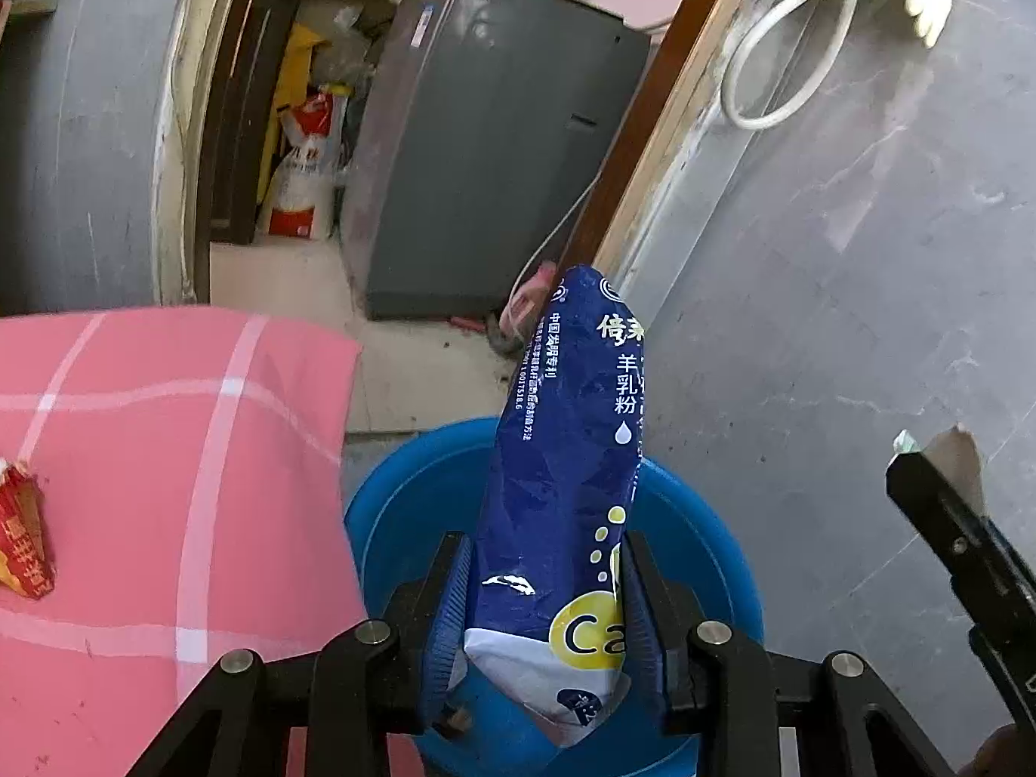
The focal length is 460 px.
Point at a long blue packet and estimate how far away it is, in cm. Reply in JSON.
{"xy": [546, 624], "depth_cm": 10.4}
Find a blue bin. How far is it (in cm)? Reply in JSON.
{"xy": [424, 491], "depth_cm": 31.2}
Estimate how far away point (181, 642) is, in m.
0.087
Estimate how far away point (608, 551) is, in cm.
11.2
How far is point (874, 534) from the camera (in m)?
0.488
